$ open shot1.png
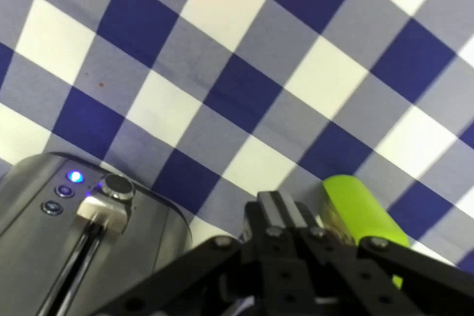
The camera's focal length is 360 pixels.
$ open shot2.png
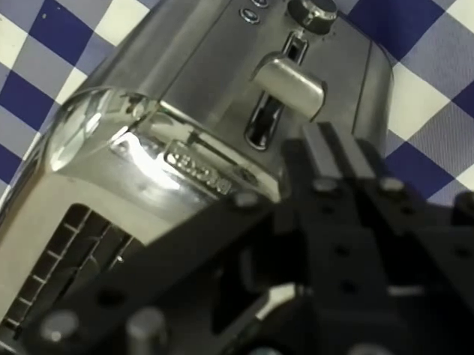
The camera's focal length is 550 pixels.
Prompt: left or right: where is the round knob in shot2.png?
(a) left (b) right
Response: (b) right

